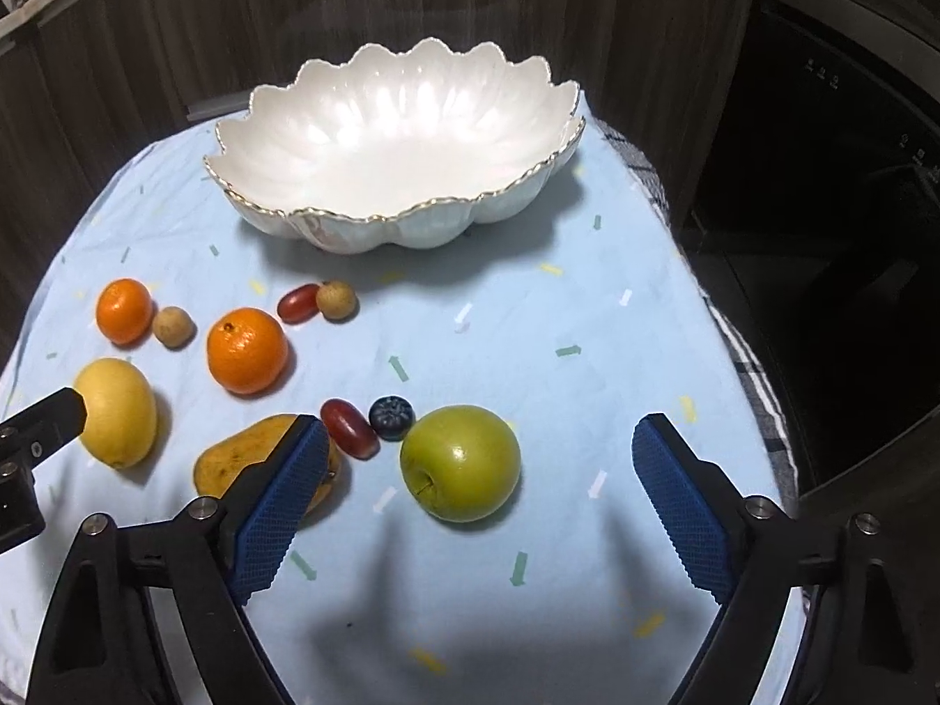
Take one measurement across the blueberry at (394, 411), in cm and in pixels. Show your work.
Real size: about 2.2 cm
Opposite edges: (377, 435), (404, 398)
Apparent size = sqrt((404 - 377)^2 + (435 - 398)^2) = 46 px
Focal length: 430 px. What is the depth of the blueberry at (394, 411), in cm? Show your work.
Distance from the camera = focal length * real size / apparent size = 430 * 2.2 / 46 = 20.6 cm
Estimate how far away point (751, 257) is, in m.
0.604
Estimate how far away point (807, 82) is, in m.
0.389
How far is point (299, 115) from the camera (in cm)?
34.6
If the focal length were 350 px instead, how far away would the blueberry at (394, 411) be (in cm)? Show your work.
Distance from the camera = focal length * real size / apparent size = 350 * 2.2 / 46 = 16.7 cm
